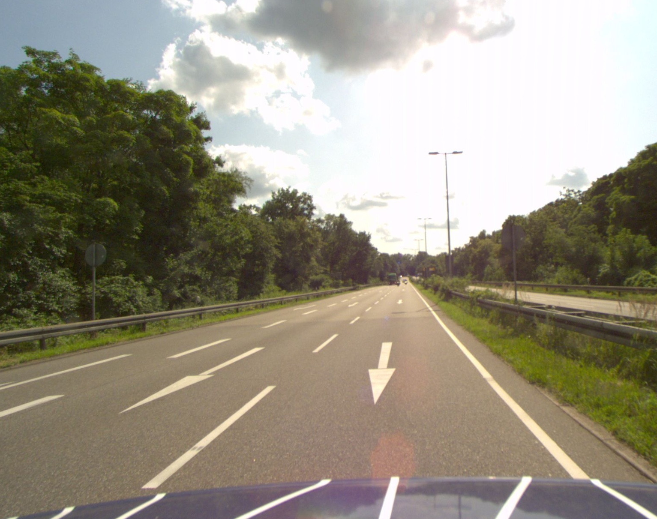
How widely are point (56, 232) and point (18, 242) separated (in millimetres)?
2268

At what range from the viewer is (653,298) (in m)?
18.5

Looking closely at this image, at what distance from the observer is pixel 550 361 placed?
6.25 metres

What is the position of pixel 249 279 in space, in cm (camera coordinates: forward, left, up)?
(3578, 644, -185)

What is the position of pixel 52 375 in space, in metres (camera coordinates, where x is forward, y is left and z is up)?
(9.62, 5.88, -2.57)

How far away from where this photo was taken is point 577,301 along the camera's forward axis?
20387 millimetres

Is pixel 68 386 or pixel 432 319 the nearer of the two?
pixel 68 386

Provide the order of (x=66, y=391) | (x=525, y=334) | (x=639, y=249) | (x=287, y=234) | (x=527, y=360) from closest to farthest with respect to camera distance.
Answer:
(x=527, y=360), (x=66, y=391), (x=525, y=334), (x=639, y=249), (x=287, y=234)

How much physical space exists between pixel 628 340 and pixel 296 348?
25.5 ft

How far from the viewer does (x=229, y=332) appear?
631 inches

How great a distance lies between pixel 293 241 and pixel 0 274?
32.7 m

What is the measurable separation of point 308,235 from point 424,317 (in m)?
31.7

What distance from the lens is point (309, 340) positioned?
12061 millimetres

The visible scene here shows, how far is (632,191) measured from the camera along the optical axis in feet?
137

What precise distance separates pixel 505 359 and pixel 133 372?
779 cm

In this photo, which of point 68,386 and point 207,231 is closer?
point 68,386

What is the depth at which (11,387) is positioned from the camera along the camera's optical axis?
8599mm

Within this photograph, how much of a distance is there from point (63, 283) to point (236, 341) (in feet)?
29.6

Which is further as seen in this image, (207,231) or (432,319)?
(207,231)

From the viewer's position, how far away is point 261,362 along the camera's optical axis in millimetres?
9048

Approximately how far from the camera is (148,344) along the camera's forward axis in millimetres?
14099

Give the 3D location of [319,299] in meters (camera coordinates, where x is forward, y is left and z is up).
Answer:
(40.94, 0.49, -4.17)

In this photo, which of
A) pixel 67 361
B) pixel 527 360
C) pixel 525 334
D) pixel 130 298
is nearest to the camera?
pixel 527 360
